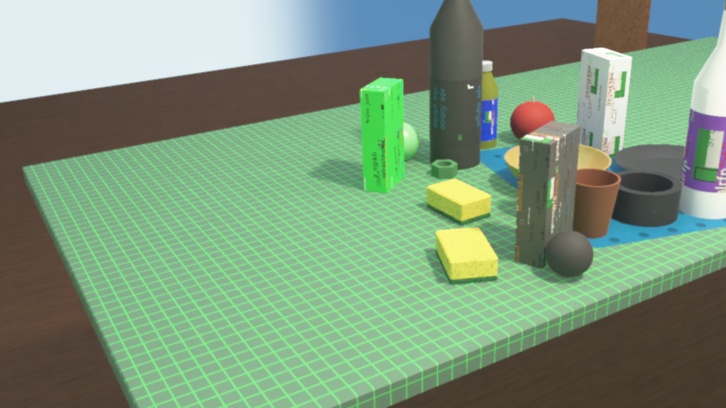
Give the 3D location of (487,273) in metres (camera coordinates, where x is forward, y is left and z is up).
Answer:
(0.895, -0.151, -0.085)

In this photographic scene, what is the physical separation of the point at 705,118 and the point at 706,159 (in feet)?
0.19

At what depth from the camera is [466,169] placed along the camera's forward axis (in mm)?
1259

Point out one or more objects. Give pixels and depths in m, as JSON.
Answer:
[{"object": "sponge", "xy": [466, 256], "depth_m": 0.895}, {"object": "box", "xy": [545, 189], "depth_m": 0.883}, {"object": "ball", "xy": [569, 254], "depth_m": 0.871}]

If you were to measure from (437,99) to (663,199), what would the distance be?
0.40m

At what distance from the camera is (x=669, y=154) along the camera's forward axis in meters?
1.27

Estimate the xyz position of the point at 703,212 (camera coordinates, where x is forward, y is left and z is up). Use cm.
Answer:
(104.1, -48.1, -1.2)

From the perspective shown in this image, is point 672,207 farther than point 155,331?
Yes

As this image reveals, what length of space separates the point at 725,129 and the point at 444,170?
16.60 inches

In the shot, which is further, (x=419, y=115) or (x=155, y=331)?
(x=419, y=115)

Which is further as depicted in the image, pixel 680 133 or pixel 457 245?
pixel 680 133

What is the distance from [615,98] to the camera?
4.073ft

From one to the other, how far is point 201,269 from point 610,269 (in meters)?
0.52

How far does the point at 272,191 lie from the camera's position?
3.942 ft

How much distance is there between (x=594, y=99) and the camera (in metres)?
1.27

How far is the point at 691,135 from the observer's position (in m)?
1.02

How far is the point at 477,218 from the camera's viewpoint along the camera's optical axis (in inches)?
41.83

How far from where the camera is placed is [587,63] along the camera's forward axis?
127.9 cm
